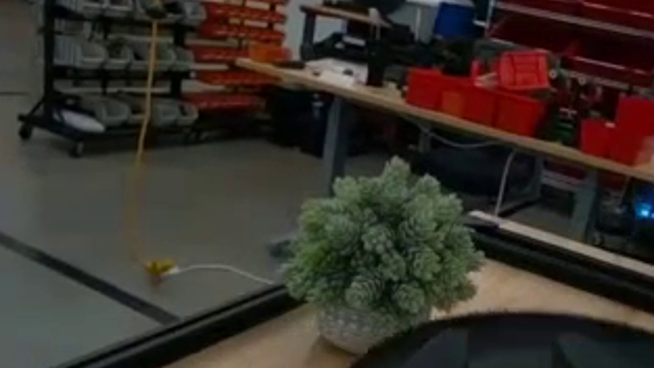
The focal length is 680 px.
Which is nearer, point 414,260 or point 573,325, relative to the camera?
point 414,260

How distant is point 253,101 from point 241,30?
50.6 cm

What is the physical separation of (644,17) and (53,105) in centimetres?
347.2

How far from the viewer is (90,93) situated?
448.9 cm

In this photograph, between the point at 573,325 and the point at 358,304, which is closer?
the point at 358,304

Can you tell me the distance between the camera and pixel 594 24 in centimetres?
381.9

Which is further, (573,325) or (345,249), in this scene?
(573,325)

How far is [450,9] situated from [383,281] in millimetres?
4035

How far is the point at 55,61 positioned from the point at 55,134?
0.489 m

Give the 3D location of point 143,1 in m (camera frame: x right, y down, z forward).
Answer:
(-1.104, -1.122, 4.618)

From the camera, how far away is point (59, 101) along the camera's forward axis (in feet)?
14.451

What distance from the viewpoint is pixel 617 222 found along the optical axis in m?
3.023

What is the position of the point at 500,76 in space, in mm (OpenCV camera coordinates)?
(661, -410, 2547)

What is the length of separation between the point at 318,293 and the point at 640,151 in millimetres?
2026

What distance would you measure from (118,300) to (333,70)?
1585mm

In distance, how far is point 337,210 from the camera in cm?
49.7

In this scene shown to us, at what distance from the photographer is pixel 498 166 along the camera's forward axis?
3285 millimetres

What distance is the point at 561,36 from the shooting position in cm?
402.9

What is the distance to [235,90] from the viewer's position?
519.4 centimetres

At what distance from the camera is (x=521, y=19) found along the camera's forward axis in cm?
415.7

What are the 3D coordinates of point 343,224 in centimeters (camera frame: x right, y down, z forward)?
(1.3, 2.9, 48.4)
